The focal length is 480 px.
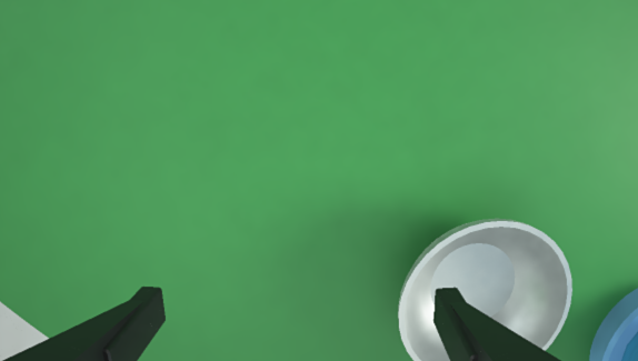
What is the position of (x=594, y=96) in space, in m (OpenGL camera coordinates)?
(0.159, 0.048, -0.244)

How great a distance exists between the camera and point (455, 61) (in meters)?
0.24

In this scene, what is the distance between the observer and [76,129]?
0.26 m

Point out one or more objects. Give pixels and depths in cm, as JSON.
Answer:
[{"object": "bowl", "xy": [490, 282], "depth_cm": 26.4}]

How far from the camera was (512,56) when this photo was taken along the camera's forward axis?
241mm

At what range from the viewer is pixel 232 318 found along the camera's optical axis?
0.909ft

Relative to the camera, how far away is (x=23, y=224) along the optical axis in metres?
0.27

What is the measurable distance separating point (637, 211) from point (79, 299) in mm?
361

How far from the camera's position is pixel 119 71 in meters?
0.25

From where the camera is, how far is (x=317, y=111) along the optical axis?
0.821ft

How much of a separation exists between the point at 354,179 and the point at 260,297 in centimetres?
8.8

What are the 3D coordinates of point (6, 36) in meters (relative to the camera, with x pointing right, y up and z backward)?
(-0.193, 0.088, -0.244)

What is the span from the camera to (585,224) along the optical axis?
26.0 cm
